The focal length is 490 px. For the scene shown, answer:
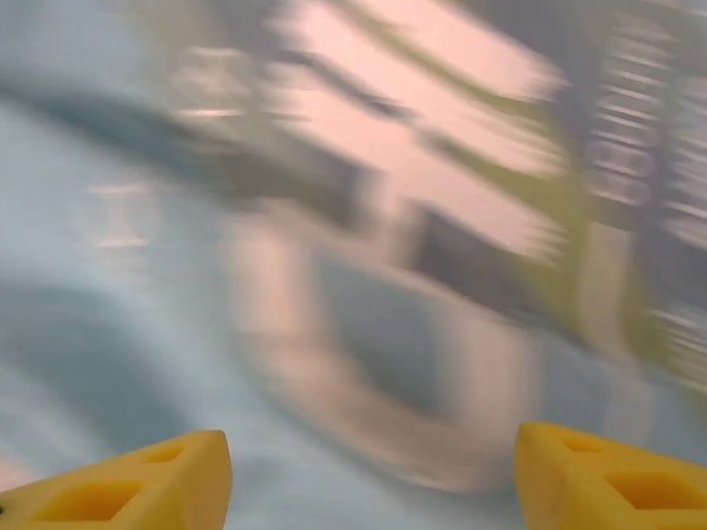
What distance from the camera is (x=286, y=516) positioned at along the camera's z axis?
17.4 centimetres

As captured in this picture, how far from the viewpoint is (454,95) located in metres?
0.183

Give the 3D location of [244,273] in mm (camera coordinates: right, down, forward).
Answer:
(-40, 3, 182)

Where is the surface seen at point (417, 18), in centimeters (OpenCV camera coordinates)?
(2.5, -9.4, 18.4)

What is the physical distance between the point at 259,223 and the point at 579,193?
0.397 ft

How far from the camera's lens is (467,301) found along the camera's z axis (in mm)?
179

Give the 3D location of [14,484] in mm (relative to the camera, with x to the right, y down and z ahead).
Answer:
(-122, 79, 177)

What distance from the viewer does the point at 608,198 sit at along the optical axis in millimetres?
180

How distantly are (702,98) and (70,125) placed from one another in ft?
0.809

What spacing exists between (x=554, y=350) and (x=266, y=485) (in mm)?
116

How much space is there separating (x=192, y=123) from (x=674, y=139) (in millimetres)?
184

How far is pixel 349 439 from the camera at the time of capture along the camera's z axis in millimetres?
177

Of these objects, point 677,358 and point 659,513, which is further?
point 677,358

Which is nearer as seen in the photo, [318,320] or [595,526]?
[595,526]

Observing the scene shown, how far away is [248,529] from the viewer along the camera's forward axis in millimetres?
174

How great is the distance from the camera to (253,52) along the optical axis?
0.590 ft

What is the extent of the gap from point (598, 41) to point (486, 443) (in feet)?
0.522

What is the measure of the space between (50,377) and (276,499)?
3.72 inches

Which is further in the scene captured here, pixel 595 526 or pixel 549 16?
pixel 549 16

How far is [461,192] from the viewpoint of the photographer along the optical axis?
180mm

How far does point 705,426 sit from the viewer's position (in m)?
0.175
